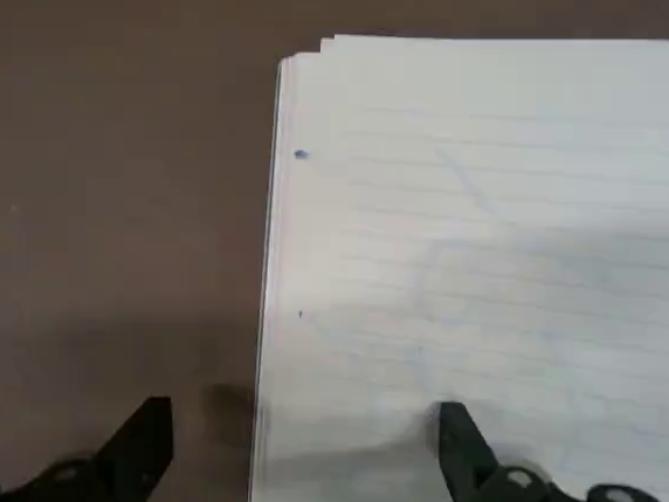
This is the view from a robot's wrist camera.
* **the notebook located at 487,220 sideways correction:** right by 6 cm
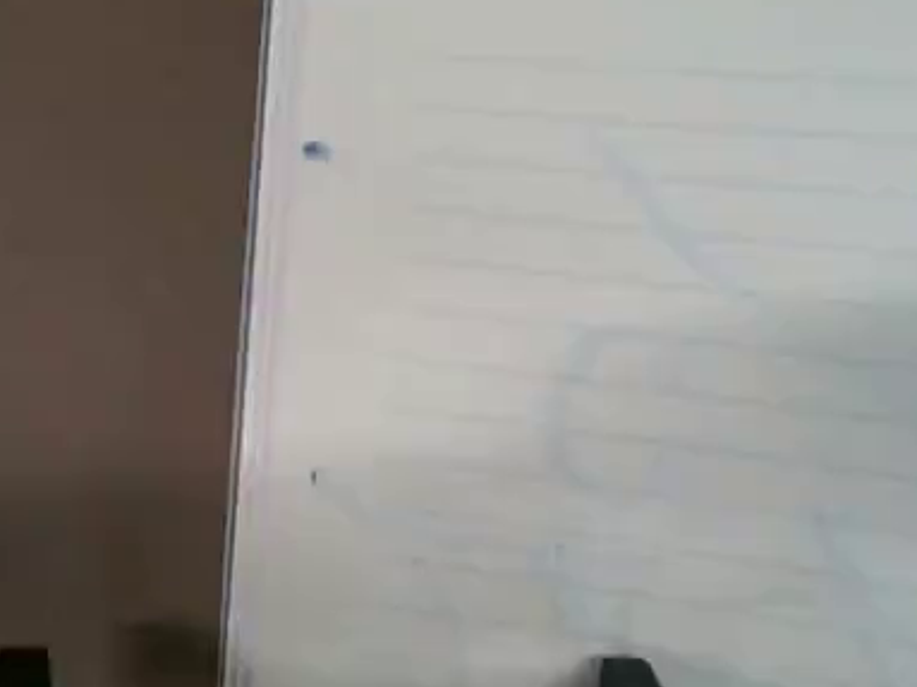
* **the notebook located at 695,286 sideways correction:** right by 6 cm
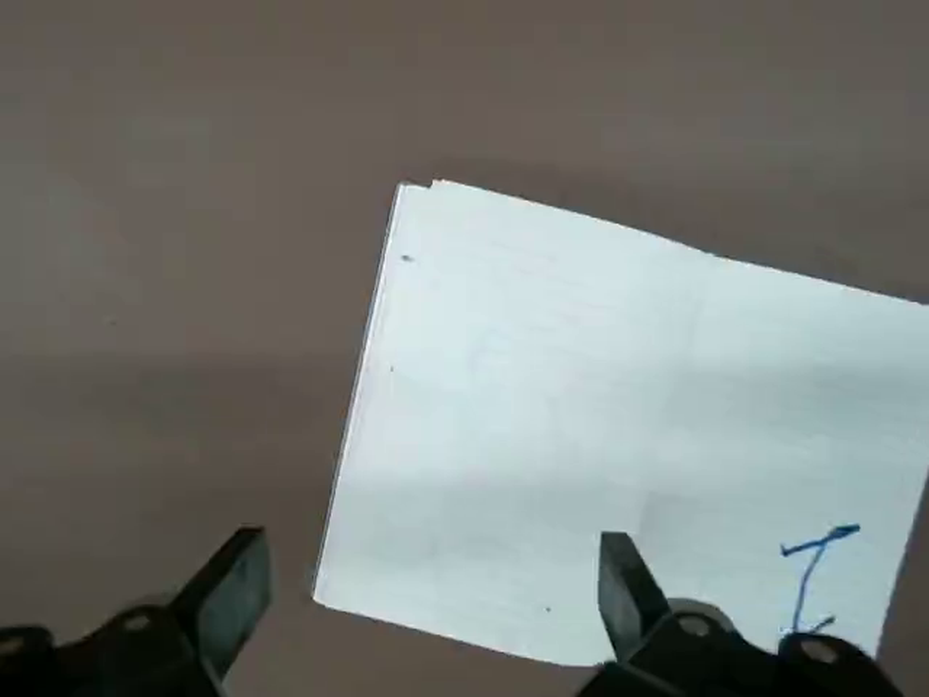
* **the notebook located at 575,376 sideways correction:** right by 6 cm
